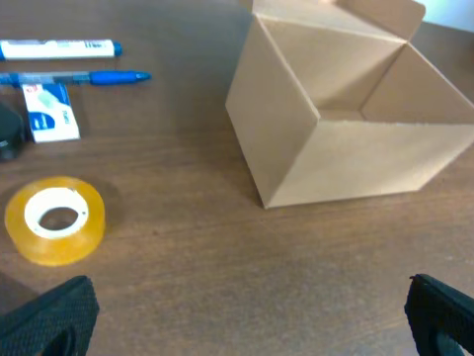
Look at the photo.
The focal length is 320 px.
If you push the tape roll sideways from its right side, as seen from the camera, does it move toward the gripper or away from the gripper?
away from the gripper
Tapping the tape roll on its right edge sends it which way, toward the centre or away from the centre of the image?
away from the centre
